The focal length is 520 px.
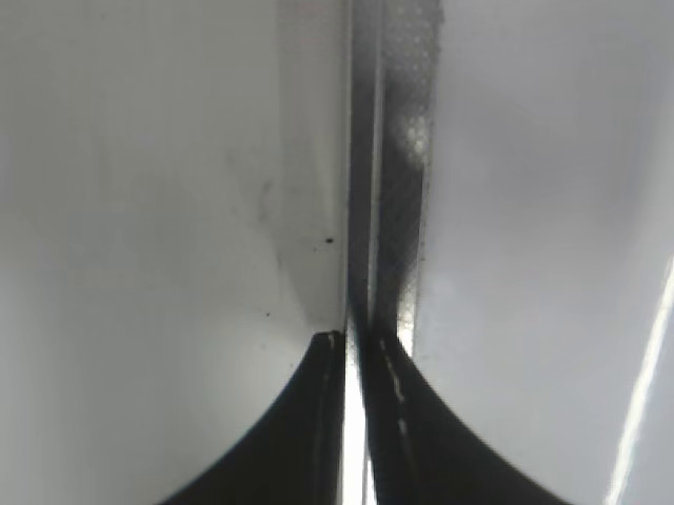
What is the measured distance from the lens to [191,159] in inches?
4.66

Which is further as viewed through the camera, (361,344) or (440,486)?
(361,344)

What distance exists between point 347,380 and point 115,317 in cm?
6.2

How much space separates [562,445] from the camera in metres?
0.150

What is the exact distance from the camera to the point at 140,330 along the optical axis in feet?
0.443

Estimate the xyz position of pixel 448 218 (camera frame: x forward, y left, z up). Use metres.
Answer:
(0.123, -0.026, 0.004)

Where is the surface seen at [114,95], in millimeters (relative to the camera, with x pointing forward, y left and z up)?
(113, 48, 30)

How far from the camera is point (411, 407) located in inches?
3.33

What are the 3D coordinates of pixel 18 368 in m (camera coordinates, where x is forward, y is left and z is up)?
(0.139, 0.085, -0.035)

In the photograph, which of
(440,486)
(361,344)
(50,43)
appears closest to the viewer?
(440,486)

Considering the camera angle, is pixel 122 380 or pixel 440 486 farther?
pixel 122 380

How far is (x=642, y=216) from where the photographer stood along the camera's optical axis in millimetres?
125

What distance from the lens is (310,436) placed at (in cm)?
7.7

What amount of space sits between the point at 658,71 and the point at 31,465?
0.190 metres

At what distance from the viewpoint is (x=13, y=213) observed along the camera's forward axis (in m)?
0.123

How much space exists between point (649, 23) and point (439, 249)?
0.212 feet

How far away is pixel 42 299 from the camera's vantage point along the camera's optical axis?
131 millimetres

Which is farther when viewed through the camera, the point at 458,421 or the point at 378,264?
the point at 378,264

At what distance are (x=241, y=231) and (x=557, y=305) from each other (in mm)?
82

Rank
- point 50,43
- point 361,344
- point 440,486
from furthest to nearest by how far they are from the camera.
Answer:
point 361,344 → point 50,43 → point 440,486

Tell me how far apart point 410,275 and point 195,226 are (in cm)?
5.3

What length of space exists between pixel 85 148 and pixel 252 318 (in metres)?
0.056

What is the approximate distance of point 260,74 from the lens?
0.368ft
